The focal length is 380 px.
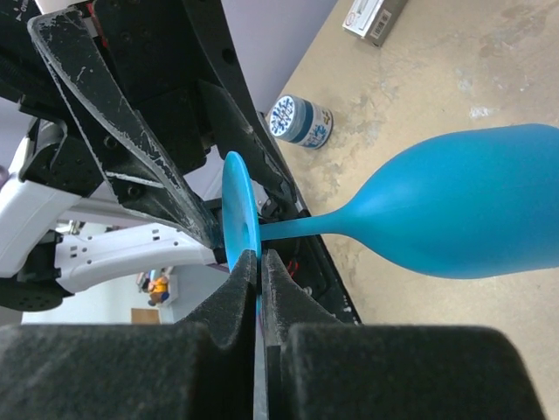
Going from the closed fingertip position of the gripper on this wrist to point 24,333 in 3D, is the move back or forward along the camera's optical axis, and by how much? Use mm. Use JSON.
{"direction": "back", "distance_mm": 116}

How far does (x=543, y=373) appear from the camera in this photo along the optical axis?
309mm

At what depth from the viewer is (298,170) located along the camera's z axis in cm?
61.0

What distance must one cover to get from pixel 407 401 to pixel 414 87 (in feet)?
1.55

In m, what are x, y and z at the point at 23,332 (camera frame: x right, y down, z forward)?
(-0.023, 0.011, 0.033)

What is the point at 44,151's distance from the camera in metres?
0.28

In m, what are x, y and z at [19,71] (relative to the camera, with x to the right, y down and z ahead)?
(-0.161, -0.086, 0.226)

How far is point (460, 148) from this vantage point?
152mm

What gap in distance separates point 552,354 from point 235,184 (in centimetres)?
30.4

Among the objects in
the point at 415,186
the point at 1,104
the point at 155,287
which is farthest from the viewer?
the point at 155,287

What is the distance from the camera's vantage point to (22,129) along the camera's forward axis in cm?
62.0

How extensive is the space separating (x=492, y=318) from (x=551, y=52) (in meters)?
0.24

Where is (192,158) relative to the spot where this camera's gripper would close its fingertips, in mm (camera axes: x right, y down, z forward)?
(-45, -49, 82)

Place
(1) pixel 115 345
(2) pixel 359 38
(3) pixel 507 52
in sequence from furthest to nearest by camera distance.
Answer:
(2) pixel 359 38
(3) pixel 507 52
(1) pixel 115 345

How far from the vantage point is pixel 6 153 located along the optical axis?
64.6 cm

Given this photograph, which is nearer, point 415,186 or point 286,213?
point 415,186

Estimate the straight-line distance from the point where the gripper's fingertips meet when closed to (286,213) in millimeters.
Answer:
453

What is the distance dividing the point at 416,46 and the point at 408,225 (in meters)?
0.39

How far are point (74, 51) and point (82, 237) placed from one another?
1.207 ft

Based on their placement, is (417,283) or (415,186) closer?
(415,186)

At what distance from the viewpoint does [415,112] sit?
44.7cm

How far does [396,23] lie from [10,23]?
431mm

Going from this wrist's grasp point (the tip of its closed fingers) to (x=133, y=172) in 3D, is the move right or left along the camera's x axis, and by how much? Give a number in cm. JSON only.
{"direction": "left", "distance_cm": 6.7}

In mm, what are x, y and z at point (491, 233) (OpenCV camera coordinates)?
(77, 8, 141)

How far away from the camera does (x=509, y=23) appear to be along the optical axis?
1.226 ft

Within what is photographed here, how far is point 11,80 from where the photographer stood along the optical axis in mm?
232

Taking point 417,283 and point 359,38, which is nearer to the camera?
point 417,283
